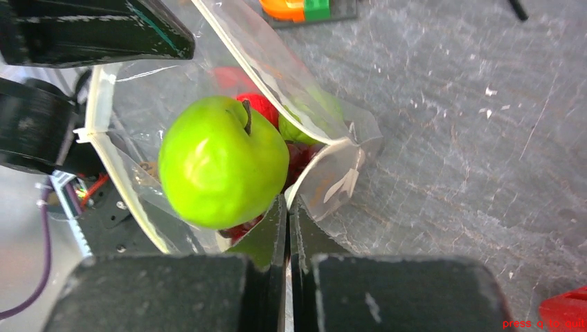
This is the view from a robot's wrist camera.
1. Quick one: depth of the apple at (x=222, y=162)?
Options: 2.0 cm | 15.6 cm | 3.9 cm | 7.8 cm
15.6 cm
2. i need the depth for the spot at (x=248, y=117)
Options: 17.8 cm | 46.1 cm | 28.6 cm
17.8 cm
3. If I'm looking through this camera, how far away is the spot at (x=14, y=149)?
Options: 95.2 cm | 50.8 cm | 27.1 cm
27.1 cm
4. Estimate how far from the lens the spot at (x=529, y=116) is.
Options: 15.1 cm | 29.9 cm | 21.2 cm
29.9 cm
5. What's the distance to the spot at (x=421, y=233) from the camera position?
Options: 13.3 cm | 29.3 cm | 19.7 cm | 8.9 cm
29.3 cm
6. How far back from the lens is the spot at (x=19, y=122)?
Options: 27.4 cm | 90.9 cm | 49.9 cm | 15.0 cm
27.4 cm
